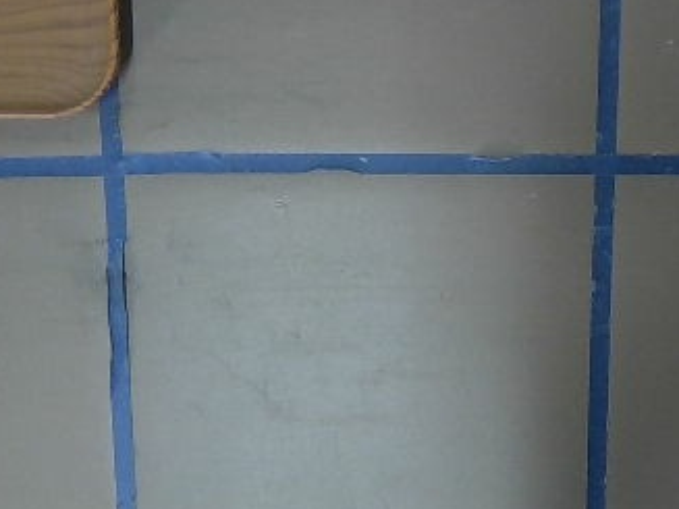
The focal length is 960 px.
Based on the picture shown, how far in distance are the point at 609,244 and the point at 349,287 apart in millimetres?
131

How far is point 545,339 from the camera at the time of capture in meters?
0.47

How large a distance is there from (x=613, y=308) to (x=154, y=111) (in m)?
0.25

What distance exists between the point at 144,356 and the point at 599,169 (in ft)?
0.81

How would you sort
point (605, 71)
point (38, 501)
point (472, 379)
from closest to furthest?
1. point (605, 71)
2. point (472, 379)
3. point (38, 501)

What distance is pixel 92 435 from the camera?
0.51 metres

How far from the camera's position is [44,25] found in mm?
478

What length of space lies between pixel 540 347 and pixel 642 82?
0.14 m

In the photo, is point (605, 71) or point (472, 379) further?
point (472, 379)

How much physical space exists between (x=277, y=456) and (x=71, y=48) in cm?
22.4

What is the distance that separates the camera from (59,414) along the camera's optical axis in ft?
1.68

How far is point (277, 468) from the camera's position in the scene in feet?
1.64

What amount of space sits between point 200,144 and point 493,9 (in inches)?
6.17

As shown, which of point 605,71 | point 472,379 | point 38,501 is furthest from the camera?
point 38,501

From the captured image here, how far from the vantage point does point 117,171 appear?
489mm

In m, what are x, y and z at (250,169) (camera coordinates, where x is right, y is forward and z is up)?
(-0.043, 0.480, 0.042)

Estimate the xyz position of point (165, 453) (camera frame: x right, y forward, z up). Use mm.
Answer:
(-89, 506, -102)

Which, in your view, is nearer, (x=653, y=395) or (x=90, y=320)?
(x=653, y=395)

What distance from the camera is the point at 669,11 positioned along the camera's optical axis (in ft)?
1.46

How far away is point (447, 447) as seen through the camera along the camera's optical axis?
0.49 m

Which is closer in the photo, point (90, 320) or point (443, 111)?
point (443, 111)

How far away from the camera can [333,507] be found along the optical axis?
0.50 m

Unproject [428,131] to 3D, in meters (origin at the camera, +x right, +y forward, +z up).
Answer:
(0.044, 0.466, 0.060)
